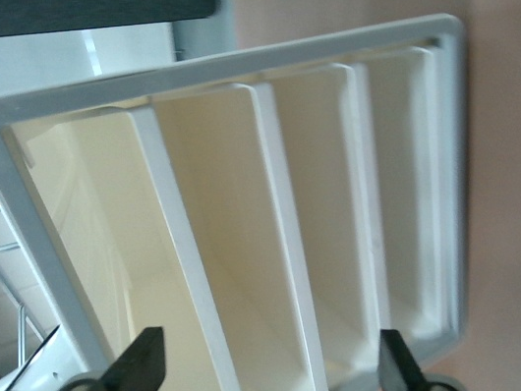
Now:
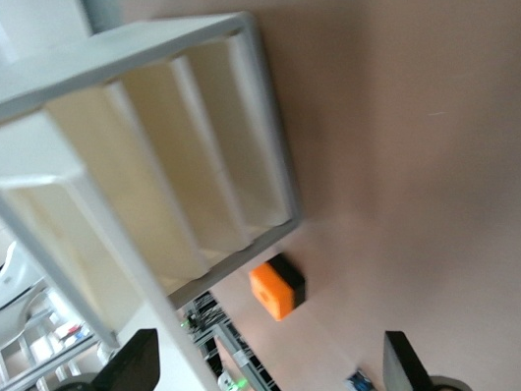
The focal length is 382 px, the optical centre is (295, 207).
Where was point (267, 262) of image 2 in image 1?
hidden
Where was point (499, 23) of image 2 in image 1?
out of view
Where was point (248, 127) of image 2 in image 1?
[411, 185]
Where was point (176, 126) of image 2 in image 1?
[323, 168]
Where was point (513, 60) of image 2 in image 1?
out of view
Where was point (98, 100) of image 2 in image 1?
[232, 108]
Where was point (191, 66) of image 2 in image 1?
[366, 80]
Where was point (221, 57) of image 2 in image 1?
[401, 79]
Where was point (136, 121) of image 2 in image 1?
[278, 147]
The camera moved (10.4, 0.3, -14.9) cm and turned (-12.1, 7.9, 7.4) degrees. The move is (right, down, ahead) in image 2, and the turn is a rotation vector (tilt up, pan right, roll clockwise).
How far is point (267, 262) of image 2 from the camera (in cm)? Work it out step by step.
In image 1: hidden, so can't triangulate
Depth: about 68.4 cm
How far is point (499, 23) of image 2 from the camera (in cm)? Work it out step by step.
In image 1: out of view, so can't triangulate
Depth: about 21.3 cm
